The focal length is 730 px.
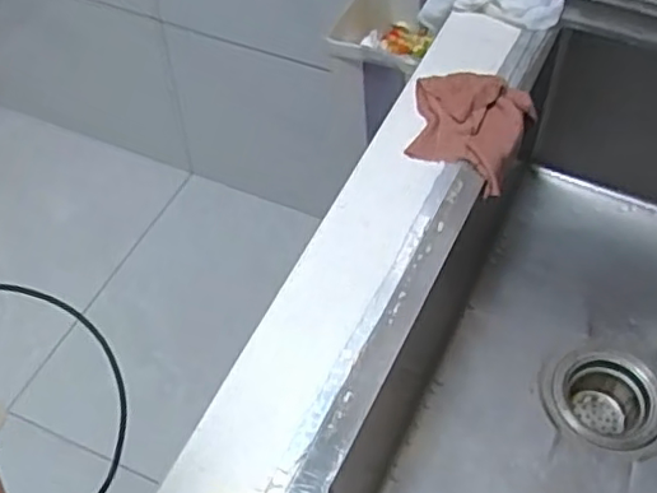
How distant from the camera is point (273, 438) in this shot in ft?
1.596

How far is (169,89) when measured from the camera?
1520 mm

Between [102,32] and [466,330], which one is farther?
[102,32]

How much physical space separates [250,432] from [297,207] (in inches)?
44.02

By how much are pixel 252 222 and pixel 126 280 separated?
11.56 inches

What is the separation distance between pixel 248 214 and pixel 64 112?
0.506 meters

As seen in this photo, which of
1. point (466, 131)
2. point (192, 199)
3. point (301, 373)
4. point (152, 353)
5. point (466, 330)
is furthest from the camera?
point (192, 199)

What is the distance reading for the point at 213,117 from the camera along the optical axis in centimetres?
154.1

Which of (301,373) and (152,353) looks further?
(152,353)

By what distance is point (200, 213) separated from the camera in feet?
5.290

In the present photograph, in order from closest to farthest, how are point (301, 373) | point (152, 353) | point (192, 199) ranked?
point (301, 373), point (152, 353), point (192, 199)

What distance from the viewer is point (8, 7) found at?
152.1 centimetres

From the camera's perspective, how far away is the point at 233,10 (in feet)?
4.492

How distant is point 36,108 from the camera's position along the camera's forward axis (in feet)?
5.674

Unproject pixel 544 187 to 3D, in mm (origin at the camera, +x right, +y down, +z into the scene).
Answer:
(253, -68, 860)

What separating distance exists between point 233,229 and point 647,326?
1008 millimetres

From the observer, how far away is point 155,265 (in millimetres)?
1543

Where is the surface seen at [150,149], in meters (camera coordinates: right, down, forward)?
(-0.402, -0.219, 1.676)

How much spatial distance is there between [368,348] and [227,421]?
4.41 inches

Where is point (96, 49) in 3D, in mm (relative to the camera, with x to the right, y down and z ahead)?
(-471, -399, 1508)

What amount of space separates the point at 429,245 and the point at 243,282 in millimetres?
983

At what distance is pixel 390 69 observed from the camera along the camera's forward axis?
834 millimetres

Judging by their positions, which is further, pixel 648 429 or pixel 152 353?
pixel 152 353
